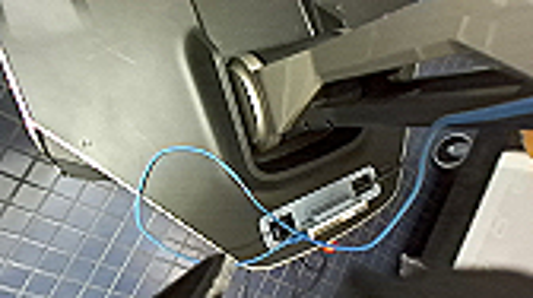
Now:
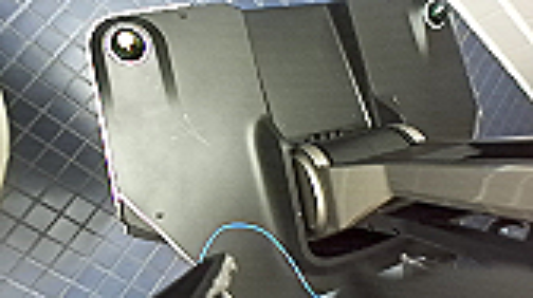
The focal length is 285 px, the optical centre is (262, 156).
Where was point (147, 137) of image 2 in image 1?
[57, 57]
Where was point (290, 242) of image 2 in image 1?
[236, 162]
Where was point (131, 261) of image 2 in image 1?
[85, 211]
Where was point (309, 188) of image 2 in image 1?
[246, 99]
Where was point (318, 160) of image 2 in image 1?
[252, 65]
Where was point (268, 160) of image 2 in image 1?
[203, 76]
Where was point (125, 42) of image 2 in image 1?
out of view
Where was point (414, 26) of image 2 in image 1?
out of view
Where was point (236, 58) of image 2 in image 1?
out of view
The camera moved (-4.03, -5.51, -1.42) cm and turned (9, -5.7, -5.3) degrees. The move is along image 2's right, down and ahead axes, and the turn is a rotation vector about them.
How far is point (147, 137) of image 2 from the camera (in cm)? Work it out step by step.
Match in image 1: (57, 57)
Lens distortion: small
With the camera's turn undone = (57, 57) rotated by (-9, 5.7, 5.3) degrees = (112, 94)
Shift in y = 94 - 137 = -43 px
Pixels from centre = 94 - 156 = -62 px
Depth = (focal length * move down - pixels from centre * move ahead) / shift = (285 * (-5.51) - (-62) * (-1.42)) / (-43) = (-1570.35 - 88.04) / (-43) = -1658.39 / (-43) = 38.6 cm
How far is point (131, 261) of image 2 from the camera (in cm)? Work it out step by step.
Match in image 1: (85, 211)
Lens distortion: small
With the camera's turn undone = (85, 211) rotated by (-9, 5.7, 5.3) degrees = (110, 239)
Shift in y = 239 - 261 = -22 px
Pixels from centre = 239 - 156 = 83 px
Depth = (focal length * move down - pixels from centre * move ahead) / shift = (285 * (-5.51) - 83 * (-1.42)) / (-22) = (-1570.35 - (-117.86)) / (-22) = -1452.49 / (-22) = 66.0 cm
